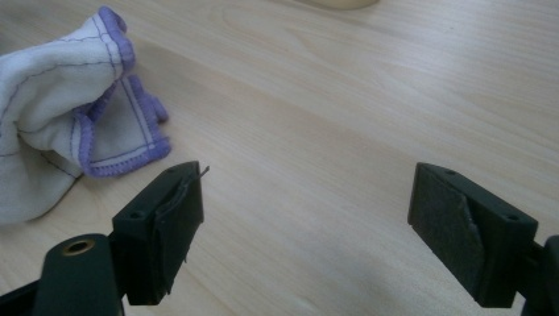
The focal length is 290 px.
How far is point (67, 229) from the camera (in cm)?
15.7
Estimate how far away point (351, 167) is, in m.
0.161
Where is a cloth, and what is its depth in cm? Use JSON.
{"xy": [81, 113], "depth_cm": 15.6}
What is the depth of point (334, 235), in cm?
14.1
